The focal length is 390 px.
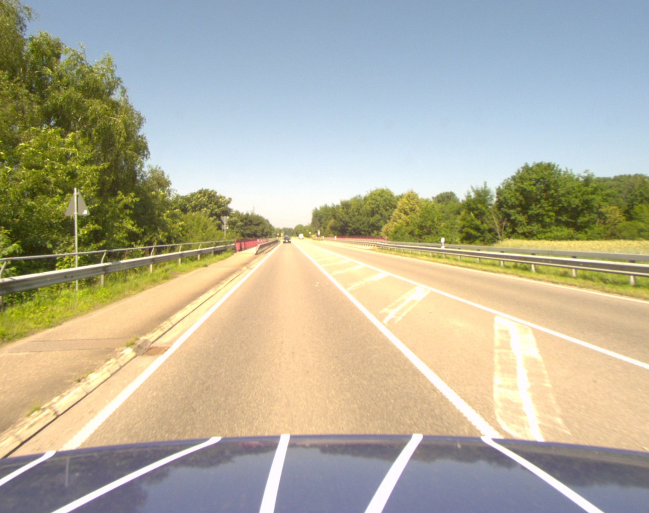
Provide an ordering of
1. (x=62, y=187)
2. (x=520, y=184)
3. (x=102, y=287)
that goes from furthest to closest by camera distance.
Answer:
(x=520, y=184)
(x=62, y=187)
(x=102, y=287)

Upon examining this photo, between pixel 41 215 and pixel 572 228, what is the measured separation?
51.8 meters

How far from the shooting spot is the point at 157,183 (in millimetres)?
23928

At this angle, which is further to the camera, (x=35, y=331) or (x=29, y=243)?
(x=29, y=243)

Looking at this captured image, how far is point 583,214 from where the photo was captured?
49480mm

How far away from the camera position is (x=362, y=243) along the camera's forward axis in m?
47.8

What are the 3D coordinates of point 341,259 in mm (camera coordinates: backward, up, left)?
(-25365, -151, -930)

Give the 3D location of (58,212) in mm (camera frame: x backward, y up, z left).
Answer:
(-10308, 1238, 7575)

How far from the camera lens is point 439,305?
9.38 meters

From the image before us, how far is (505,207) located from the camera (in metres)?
45.9

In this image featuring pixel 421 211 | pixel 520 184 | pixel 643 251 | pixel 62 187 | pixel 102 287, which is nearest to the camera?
pixel 102 287

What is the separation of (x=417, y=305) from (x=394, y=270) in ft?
28.7

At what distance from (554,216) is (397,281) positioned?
40.1 metres

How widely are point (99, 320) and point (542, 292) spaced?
1083 cm

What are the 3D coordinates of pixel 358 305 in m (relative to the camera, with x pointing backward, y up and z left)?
(-9.21, -1.13, -0.70)

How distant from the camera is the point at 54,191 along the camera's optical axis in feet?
37.6

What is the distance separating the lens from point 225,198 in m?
40.5

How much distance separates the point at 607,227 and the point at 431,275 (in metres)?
44.7

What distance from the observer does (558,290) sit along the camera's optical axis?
444 inches

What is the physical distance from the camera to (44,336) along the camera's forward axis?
20.1ft

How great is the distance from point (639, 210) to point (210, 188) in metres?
51.3

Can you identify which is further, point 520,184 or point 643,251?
point 520,184

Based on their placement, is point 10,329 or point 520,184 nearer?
point 10,329
